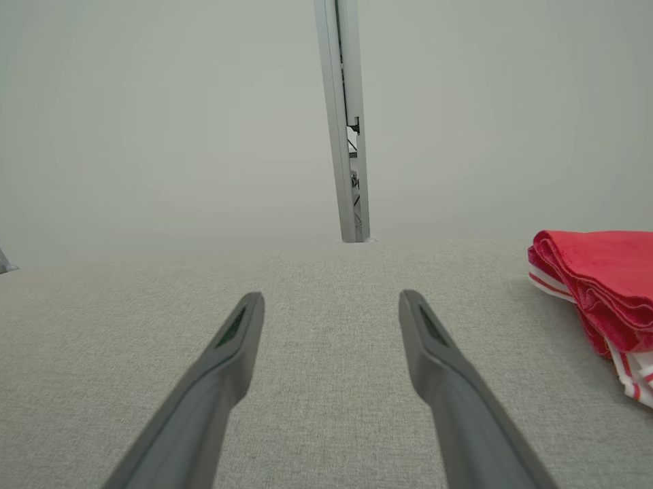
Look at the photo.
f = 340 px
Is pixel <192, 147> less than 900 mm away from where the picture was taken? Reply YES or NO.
YES
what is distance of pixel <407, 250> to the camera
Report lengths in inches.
about 16.3 in
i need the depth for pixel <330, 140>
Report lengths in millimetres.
about 669 mm
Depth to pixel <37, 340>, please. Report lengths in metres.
about 0.348 m
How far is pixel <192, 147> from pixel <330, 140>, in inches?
about 11.6 in
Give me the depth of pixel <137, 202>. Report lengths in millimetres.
about 778 mm
